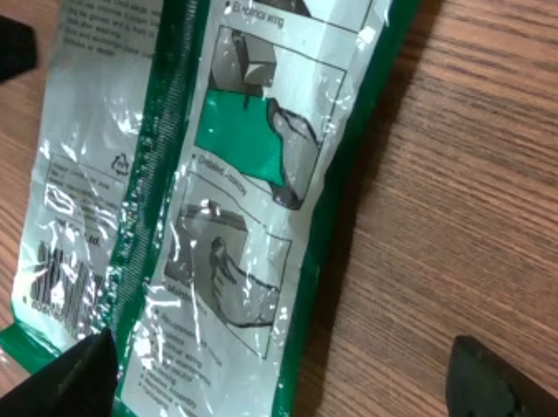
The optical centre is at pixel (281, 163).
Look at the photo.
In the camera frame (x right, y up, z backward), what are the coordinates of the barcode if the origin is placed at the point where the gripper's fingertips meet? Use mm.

(-85, -15, -114)

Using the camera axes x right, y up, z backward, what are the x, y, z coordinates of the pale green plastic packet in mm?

(-17, 31, -159)

